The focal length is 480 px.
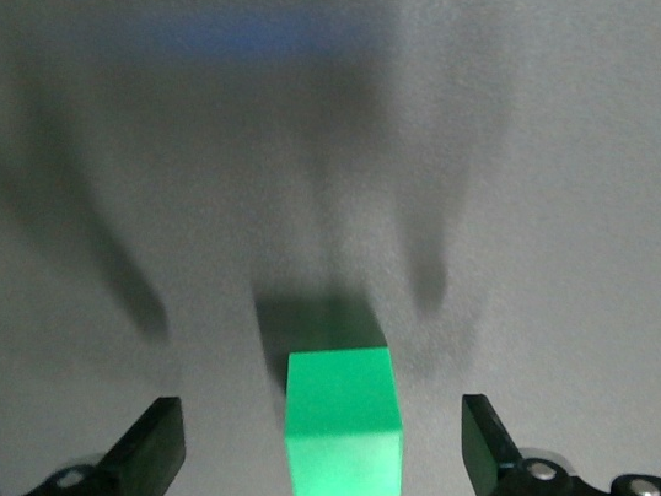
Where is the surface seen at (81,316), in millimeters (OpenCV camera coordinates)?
(-78, 22, 153)

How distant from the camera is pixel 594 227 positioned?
0.463ft

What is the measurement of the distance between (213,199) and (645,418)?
192mm

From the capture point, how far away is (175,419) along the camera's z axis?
5.82 inches

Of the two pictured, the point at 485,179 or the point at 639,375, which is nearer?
the point at 485,179

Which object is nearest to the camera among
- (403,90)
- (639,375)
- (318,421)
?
(403,90)

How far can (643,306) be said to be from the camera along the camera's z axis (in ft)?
0.52

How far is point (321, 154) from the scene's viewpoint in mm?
127

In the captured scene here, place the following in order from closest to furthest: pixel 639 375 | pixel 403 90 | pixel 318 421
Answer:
pixel 403 90
pixel 318 421
pixel 639 375

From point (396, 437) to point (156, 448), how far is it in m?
0.07

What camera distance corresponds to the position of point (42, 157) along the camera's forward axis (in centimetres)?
12.7

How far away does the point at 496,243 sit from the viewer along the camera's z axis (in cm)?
14.3

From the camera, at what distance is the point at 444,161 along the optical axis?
0.423 feet

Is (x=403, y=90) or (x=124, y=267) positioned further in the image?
(x=124, y=267)

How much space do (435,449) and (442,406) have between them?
0.03 meters

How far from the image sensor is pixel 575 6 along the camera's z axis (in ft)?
0.36

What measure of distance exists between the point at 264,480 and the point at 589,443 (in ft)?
0.46

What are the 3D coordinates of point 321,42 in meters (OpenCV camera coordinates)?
(-0.002, -0.049, 0.113)

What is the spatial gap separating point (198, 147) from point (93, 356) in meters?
0.09

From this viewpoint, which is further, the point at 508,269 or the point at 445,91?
the point at 508,269

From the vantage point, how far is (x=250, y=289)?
0.15m

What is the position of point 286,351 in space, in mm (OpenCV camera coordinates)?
(-15, 36, 165)

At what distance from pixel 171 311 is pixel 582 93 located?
0.443ft
